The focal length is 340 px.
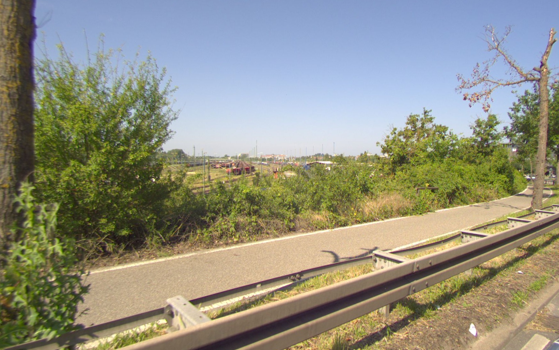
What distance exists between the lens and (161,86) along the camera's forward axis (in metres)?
5.92

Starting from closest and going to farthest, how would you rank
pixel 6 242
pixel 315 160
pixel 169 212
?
pixel 6 242
pixel 169 212
pixel 315 160

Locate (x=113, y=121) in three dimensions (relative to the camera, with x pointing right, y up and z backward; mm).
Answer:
(-2314, 716, -4841)

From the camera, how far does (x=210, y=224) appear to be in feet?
20.2

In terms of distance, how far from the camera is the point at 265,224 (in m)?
6.71

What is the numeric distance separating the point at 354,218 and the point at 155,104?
17.4ft

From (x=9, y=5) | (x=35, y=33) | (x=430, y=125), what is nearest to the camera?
(x=9, y=5)

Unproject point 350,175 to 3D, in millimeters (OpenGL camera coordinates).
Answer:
(2296, -17, -10794)

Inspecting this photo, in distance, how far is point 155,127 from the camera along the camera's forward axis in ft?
18.9

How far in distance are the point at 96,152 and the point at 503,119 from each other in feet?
110

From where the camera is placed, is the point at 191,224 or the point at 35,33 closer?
the point at 35,33

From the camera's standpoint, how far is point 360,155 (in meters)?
12.6

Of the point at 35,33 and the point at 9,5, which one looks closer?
the point at 9,5

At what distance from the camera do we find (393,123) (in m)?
20.3

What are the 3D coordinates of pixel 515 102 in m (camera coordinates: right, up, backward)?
(12.19, 3.60, -16.95)

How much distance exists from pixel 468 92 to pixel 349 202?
5444 mm

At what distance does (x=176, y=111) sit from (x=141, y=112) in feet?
1.91

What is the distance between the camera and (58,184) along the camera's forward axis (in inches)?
172

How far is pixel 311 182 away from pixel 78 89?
5260 millimetres

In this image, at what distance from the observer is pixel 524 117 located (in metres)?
17.1

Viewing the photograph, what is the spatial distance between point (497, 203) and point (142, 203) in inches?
593

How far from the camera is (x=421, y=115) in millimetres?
28190

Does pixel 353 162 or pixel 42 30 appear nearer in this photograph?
pixel 42 30
